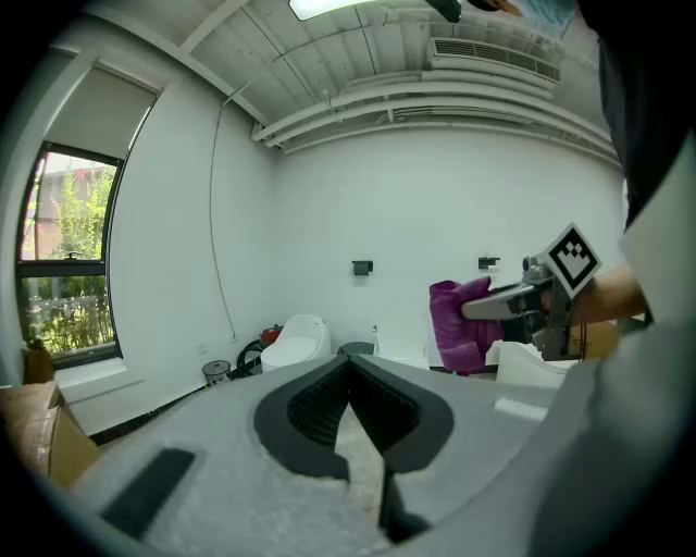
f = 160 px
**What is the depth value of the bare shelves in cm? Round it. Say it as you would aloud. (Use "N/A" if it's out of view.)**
N/A

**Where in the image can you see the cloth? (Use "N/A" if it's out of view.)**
(456, 323)

